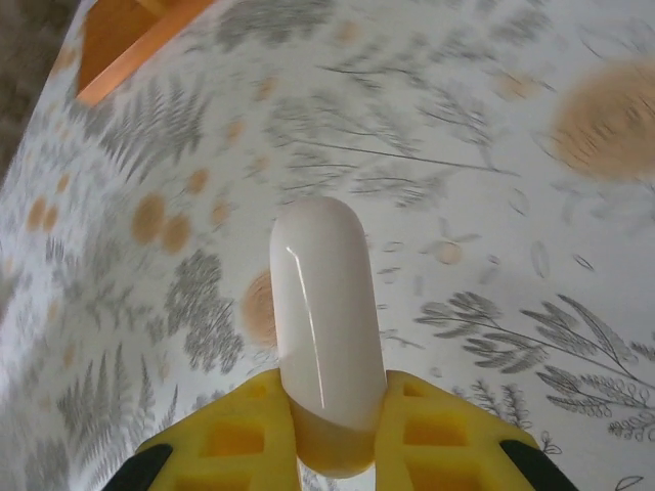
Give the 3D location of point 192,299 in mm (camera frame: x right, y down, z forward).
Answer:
(-86, 34, 250)

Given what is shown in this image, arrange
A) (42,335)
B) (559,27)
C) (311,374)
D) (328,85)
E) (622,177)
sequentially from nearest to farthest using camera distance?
(311,374) → (622,177) → (559,27) → (328,85) → (42,335)

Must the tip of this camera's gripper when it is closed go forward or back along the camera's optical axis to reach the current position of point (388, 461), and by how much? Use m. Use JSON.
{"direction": "back", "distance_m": 0.035}

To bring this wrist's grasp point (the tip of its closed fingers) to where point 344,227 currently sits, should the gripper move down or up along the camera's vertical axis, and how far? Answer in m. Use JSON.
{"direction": "up", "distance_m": 0.039}

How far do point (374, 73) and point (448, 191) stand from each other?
0.085m

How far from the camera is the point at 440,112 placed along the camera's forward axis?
186 millimetres

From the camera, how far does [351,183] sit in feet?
0.671

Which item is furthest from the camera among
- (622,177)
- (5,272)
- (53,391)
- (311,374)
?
(5,272)

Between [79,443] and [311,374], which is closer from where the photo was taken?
[311,374]

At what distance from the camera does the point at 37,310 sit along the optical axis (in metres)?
0.368

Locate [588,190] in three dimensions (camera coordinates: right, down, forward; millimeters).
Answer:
(95, -20, 145)

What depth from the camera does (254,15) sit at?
290mm

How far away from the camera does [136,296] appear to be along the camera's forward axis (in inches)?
11.24

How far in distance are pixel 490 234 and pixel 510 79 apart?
7.0 centimetres

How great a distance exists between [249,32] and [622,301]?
28.1cm

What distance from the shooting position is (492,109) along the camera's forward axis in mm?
173

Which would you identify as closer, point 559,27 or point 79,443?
point 559,27

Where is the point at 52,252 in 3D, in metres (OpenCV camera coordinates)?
(-0.267, 0.007, 0.381)

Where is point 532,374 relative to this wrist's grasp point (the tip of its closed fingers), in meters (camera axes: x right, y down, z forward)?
(0.071, 0.010, 0.047)

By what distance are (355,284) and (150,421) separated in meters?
0.223

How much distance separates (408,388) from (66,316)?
1.144 ft

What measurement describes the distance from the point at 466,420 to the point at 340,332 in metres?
0.027

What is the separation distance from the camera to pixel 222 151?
0.270 m

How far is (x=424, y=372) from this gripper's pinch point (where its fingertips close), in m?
0.079

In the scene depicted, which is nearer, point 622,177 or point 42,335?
point 622,177

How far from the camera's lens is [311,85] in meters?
0.238

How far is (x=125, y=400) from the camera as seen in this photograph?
263 millimetres
